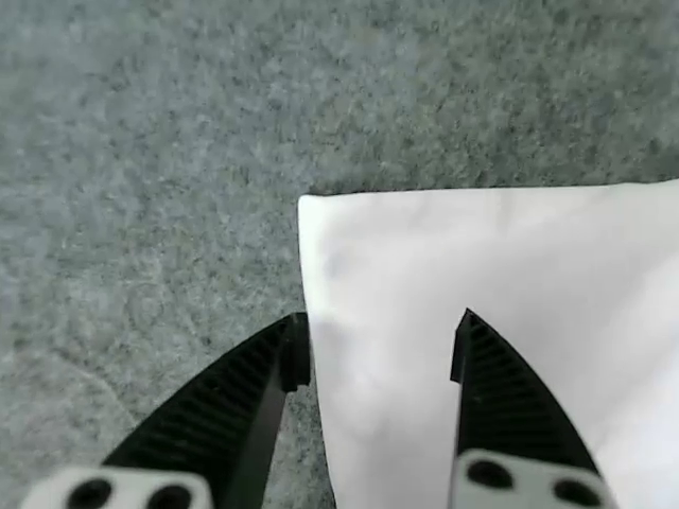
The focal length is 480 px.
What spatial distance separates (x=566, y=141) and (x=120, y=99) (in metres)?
0.128

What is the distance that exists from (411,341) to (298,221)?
0.050m

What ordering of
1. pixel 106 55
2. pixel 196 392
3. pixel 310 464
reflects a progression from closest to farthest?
pixel 196 392
pixel 106 55
pixel 310 464

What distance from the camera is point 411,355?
0.481 feet

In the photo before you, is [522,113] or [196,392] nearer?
[196,392]

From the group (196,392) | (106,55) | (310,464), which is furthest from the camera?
(310,464)

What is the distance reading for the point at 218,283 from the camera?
147 millimetres

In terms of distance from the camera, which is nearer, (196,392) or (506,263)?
(196,392)

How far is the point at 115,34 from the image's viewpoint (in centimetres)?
13.0

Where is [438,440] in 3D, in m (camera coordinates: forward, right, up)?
(0.162, 0.037, -0.064)

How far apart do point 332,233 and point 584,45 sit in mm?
89

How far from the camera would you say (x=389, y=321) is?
142 mm

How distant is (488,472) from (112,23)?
13.6cm

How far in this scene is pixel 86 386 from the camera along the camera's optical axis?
0.152 m

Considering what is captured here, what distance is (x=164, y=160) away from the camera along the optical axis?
5.41 inches

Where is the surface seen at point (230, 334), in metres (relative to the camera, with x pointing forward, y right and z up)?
(0.150, -0.030, -0.026)

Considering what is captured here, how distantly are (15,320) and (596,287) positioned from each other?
0.174 m

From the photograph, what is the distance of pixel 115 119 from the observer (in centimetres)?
13.4

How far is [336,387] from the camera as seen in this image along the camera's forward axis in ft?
0.509

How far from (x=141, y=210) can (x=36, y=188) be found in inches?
1.15

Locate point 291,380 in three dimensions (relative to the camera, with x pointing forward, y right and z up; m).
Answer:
(0.118, -0.009, -0.032)

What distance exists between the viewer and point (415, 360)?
0.147 metres
